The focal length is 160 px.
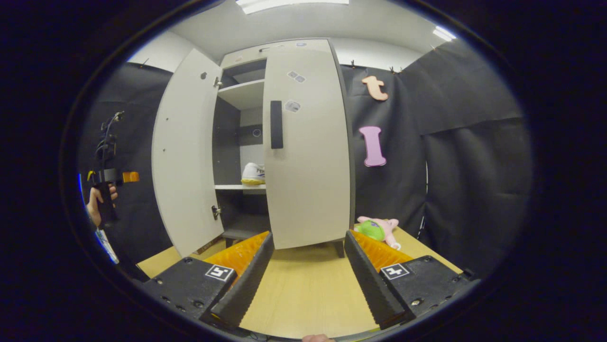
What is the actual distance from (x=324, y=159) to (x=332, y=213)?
0.190 meters

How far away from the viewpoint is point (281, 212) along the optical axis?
426mm

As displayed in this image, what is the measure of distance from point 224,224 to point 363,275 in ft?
1.928

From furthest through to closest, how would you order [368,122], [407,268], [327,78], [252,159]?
[368,122] > [252,159] > [327,78] > [407,268]

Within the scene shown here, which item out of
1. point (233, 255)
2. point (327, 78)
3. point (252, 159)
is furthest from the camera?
point (252, 159)

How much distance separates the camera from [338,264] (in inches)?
17.37

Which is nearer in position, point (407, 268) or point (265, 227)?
point (407, 268)

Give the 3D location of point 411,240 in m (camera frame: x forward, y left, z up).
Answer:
(0.519, -0.508, -0.349)

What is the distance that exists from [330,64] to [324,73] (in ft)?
0.237

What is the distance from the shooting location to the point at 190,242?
1.028ft

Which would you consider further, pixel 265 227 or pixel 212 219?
pixel 265 227

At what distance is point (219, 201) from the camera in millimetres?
519

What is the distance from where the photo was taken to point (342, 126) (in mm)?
439

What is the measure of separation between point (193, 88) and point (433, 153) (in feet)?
4.482

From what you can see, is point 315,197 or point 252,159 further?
point 252,159

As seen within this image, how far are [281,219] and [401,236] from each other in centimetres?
60.1

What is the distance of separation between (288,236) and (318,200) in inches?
6.23

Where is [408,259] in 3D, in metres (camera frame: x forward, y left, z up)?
(0.074, -0.076, -0.070)

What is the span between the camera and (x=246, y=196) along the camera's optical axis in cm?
74.5

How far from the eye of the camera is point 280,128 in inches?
15.13

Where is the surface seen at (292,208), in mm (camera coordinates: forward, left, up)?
(432, 34, -112)

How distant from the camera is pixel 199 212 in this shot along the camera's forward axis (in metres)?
0.391

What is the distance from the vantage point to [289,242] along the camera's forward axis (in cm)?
42.8
